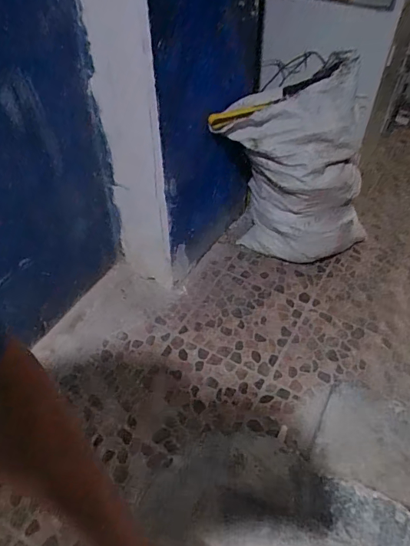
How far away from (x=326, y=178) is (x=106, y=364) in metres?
0.858

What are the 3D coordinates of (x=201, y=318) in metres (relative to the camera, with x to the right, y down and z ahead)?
(-0.011, 0.147, 1.391)

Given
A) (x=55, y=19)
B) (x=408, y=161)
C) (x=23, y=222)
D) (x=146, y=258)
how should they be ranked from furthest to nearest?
(x=408, y=161) > (x=146, y=258) > (x=23, y=222) > (x=55, y=19)

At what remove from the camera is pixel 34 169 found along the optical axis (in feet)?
3.976

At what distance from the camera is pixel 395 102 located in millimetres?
2067

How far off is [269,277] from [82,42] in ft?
2.951

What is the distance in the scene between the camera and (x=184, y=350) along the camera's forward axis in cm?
129.8

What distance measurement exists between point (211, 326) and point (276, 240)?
15.09 inches

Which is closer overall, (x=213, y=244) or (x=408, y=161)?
(x=213, y=244)

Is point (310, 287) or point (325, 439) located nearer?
point (325, 439)

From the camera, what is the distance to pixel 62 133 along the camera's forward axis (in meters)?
1.157

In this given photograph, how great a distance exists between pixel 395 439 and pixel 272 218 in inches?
29.24

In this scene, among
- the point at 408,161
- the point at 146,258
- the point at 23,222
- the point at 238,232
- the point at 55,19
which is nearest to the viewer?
the point at 55,19

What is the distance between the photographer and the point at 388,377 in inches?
48.86

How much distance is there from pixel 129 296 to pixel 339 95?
2.969 feet

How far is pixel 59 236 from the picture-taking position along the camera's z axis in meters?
1.320

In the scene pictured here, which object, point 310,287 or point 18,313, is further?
point 310,287

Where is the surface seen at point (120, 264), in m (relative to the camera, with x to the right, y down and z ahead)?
(-0.283, -0.027, 1.450)

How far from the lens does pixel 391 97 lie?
6.623 feet

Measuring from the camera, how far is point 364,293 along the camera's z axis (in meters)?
1.455

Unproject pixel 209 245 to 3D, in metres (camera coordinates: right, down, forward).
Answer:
(0.016, -0.104, 1.596)

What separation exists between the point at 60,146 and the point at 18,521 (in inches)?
37.18

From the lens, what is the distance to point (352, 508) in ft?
1.938
